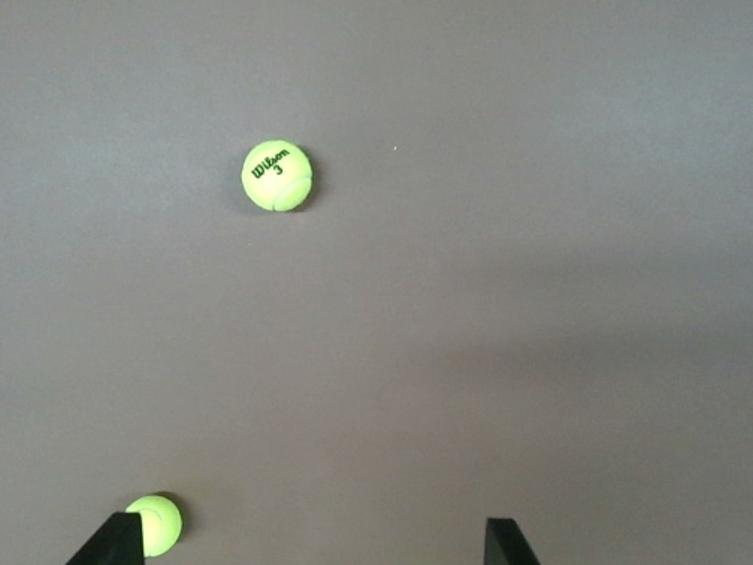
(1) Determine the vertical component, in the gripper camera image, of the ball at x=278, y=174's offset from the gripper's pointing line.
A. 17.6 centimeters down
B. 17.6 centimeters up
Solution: B
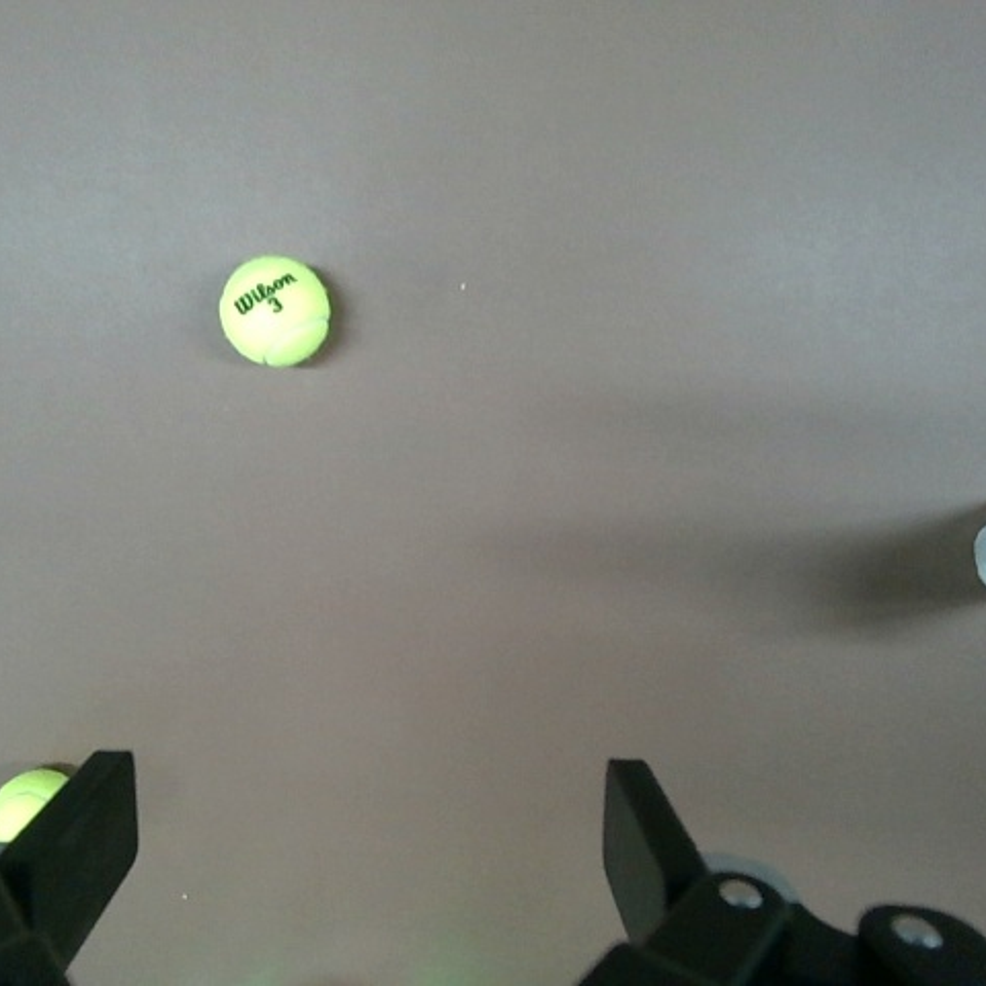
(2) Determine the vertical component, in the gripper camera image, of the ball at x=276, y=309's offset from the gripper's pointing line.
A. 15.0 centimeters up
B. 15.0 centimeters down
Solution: A
